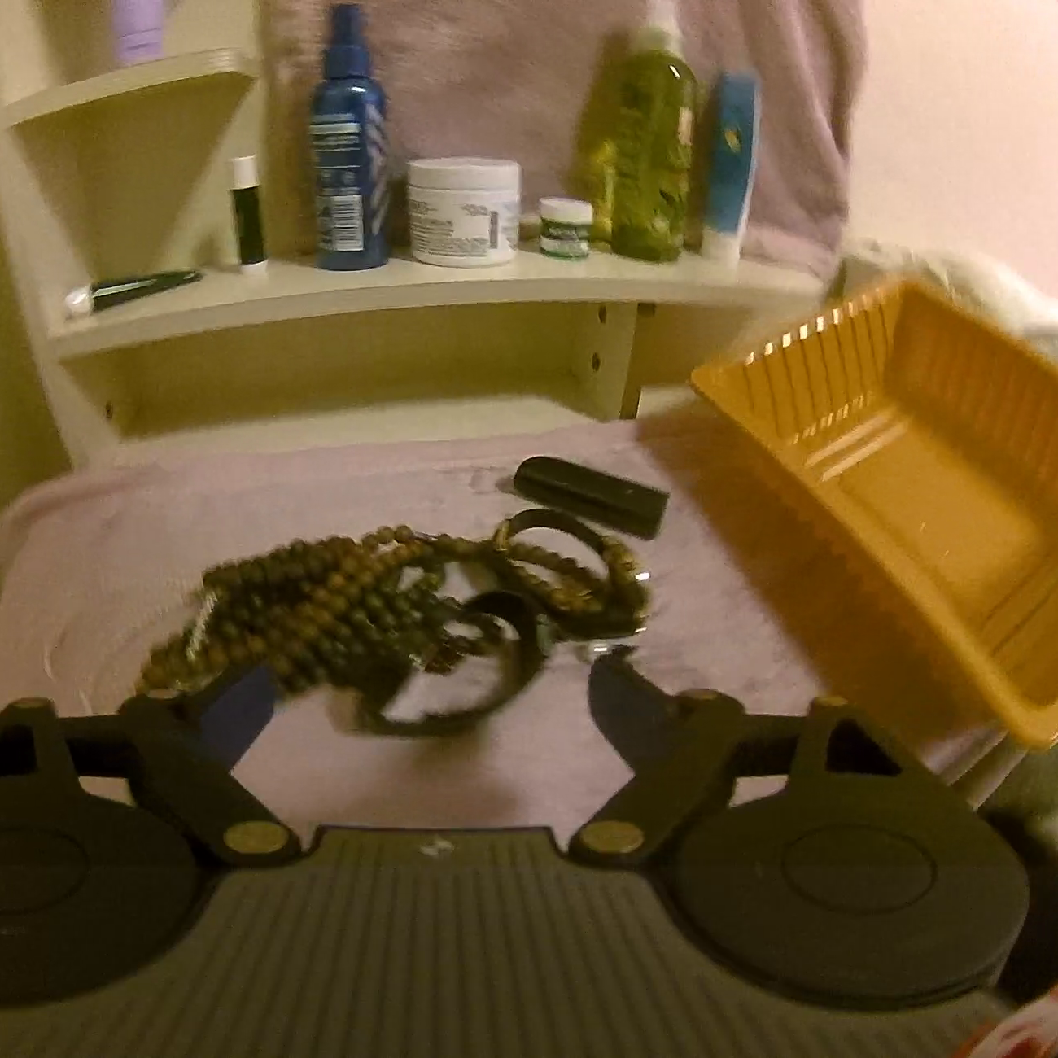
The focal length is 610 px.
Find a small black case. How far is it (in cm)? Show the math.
Position in the image: (590, 493)
Edges: (517, 468), (662, 518)
Apparent size = sqrt((662 - 517)^2 + (518 - 468)^2) = 153 px
Physical size: about 7.3 cm
Distance = focal length * physical size / apparent size = 610 * 7.3 / 153 = 29.1 cm
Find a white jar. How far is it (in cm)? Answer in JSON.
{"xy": [464, 212], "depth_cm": 28.7}
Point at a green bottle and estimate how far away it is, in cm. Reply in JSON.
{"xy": [647, 155], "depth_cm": 29.5}
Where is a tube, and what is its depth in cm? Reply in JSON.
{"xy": [732, 163], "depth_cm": 31.5}
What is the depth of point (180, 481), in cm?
30.3
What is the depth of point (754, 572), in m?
0.253
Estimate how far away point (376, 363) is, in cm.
39.6
